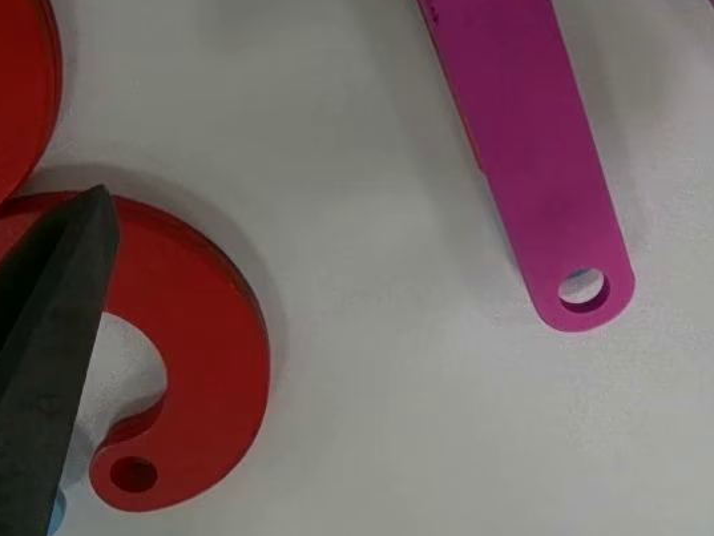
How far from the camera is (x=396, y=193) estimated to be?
0.533 feet

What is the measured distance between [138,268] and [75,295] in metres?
0.052

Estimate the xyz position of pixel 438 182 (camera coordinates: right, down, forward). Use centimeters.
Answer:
(1.6, -1.6, 16.2)

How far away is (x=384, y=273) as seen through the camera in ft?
0.558

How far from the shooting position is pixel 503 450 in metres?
0.191

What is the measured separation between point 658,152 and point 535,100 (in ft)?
0.106

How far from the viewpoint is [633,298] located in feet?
0.574

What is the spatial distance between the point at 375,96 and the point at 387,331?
0.161ft

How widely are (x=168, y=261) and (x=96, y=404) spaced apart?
4.2cm

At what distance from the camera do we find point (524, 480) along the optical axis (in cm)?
19.5

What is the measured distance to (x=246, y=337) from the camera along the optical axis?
167 millimetres

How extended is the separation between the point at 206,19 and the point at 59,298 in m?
0.066

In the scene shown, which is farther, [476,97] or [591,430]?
[591,430]

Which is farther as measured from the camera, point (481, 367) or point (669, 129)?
point (481, 367)

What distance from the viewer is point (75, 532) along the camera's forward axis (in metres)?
0.196

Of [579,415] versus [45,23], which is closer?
[45,23]

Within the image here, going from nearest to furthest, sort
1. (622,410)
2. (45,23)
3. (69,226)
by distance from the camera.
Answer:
1. (69,226)
2. (45,23)
3. (622,410)

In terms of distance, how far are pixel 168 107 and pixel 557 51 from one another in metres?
0.069

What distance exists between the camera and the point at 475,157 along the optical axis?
0.497 ft

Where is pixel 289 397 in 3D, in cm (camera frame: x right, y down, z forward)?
(-1.4, 2.7, 18.2)

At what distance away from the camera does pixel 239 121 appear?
0.155 meters

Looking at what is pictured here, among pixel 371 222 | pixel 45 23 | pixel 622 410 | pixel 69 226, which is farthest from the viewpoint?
pixel 622 410

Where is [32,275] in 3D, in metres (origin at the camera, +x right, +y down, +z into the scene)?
(-0.038, 0.001, 0.102)
